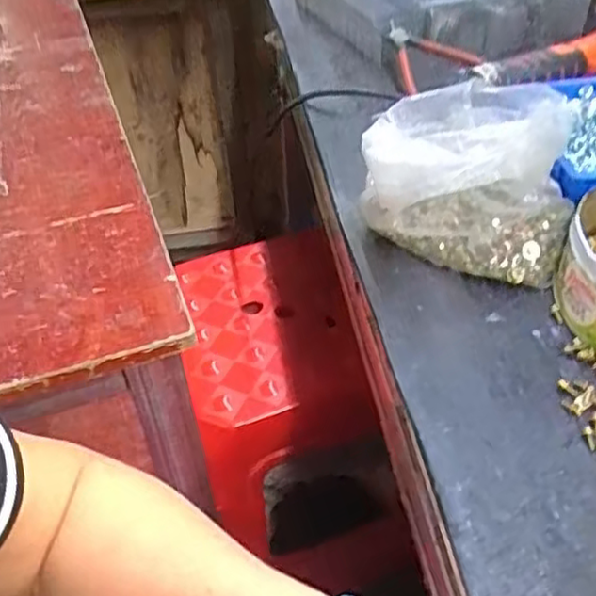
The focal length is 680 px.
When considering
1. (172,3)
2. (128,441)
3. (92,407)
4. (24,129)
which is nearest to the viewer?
(92,407)

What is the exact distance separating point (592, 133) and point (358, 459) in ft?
1.485

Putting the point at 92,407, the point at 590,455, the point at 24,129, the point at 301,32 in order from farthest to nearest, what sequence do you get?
1. the point at 301,32
2. the point at 24,129
3. the point at 92,407
4. the point at 590,455

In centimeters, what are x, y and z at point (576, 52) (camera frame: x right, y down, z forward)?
(28.1, -24.8, 67.5)

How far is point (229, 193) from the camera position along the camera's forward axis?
1.443m

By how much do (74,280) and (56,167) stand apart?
0.434 feet

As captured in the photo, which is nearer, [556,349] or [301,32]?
[556,349]

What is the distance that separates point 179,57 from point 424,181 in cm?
83.5

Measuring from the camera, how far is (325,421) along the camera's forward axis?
771mm

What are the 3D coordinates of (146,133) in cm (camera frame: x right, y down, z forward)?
(-29.3, -31.8, 131.4)

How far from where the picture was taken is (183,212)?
145.6 centimetres

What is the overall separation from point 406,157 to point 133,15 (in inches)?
29.82

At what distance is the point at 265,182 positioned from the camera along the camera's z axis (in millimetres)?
1409

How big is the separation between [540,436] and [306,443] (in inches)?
15.54

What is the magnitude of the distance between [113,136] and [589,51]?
1.576 feet

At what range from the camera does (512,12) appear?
2.507ft

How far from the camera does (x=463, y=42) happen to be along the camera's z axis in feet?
2.504

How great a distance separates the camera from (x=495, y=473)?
0.388m

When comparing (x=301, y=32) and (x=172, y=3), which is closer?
(x=301, y=32)

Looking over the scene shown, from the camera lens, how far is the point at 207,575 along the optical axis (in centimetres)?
29.9

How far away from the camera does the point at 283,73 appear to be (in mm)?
933

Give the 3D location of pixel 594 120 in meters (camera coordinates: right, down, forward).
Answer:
(0.260, -0.156, 0.589)
